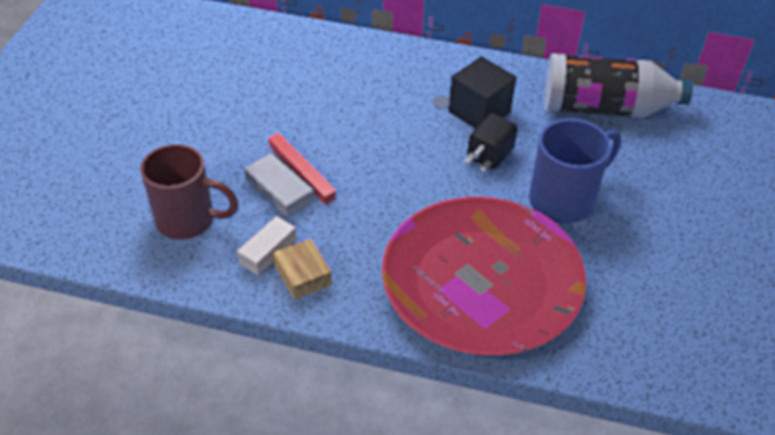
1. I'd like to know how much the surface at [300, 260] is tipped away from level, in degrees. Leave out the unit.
0
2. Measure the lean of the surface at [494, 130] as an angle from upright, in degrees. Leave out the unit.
89
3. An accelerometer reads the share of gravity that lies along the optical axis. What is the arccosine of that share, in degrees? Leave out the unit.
43
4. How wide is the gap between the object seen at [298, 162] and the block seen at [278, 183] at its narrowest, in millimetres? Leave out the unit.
7
